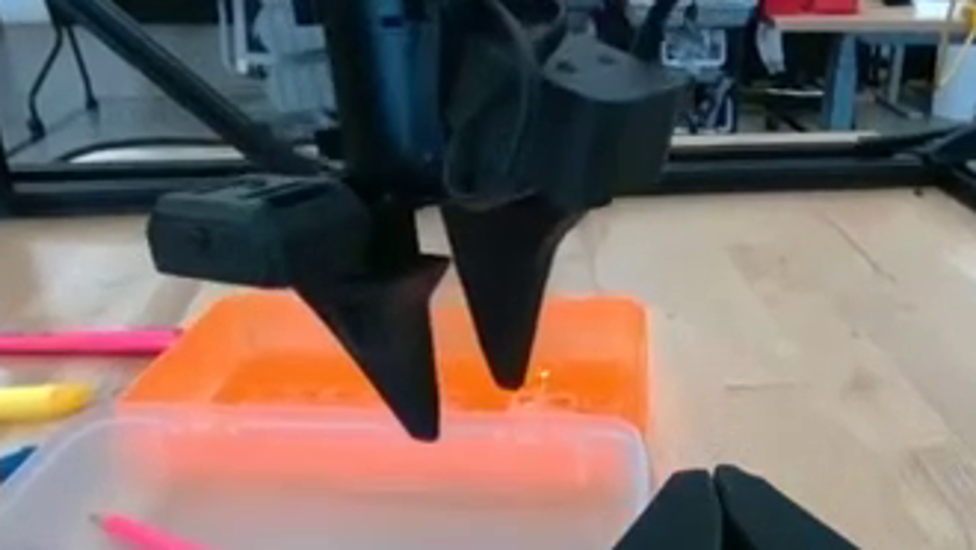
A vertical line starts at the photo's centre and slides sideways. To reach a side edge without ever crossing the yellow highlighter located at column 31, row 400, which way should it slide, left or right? Right
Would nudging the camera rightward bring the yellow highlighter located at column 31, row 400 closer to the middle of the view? No
